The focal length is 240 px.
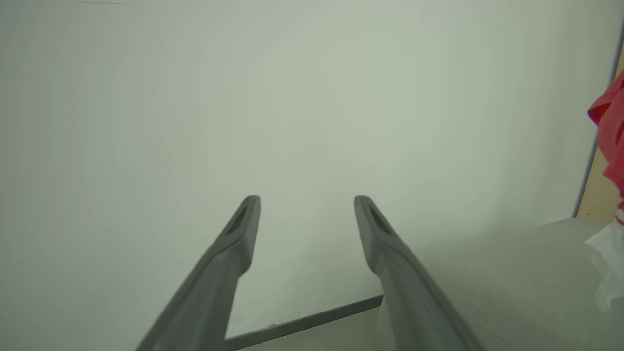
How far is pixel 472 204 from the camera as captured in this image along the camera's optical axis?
3.457 feet

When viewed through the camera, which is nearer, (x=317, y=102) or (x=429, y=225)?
(x=317, y=102)

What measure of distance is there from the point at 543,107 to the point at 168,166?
166.2 cm

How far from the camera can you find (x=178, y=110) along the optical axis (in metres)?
0.523

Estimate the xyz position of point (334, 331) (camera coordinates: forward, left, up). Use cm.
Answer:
(78.4, -7.6, -48.5)

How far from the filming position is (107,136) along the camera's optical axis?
479mm

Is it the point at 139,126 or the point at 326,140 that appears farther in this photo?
the point at 326,140

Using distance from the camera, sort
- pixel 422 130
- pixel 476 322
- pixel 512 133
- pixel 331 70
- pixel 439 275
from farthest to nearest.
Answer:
1. pixel 512 133
2. pixel 422 130
3. pixel 331 70
4. pixel 439 275
5. pixel 476 322

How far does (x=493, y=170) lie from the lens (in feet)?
3.497

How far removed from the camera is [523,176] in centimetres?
119.8

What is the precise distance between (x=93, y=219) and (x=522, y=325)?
833 mm

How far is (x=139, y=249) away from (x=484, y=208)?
1350mm

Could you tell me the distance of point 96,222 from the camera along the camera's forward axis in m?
0.496

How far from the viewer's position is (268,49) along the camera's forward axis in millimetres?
565

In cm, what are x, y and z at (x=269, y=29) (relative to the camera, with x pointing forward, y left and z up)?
(55.2, 10.0, 37.4)

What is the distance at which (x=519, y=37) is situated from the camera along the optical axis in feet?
3.009

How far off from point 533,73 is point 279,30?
3.919ft

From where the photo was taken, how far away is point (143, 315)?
1.866 feet

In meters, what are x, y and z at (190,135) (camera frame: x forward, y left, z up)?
(0.544, 0.279, 0.119)

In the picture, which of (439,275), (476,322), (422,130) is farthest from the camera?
(422,130)

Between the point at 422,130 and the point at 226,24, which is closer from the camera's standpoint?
the point at 226,24

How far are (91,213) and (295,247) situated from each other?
495 millimetres

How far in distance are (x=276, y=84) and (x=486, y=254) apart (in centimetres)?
66.0
